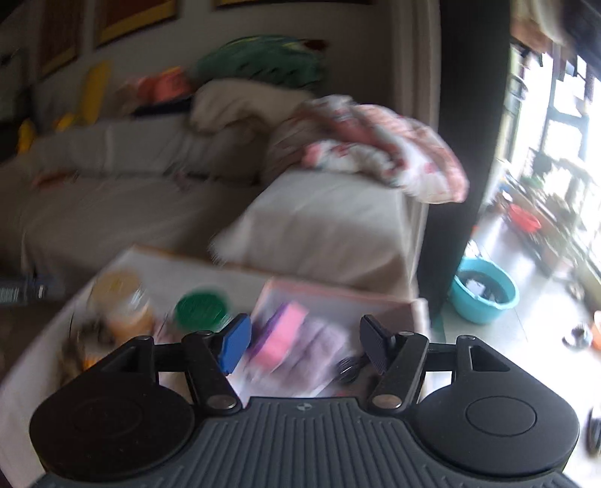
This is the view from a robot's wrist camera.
The distance from the camera to pixel (148, 180) comes out to 1.017 metres.
From the lens, pixel (297, 58) is about 0.783 metres away.
When pixel (523, 279) and pixel (376, 251) are compared by camera distance, the farther is pixel (523, 279).
The distance from the camera to pixel (72, 334) is 0.317 metres.
The 3D distance between pixel (198, 69) and pixel (297, 58) comes to 0.400 metres.
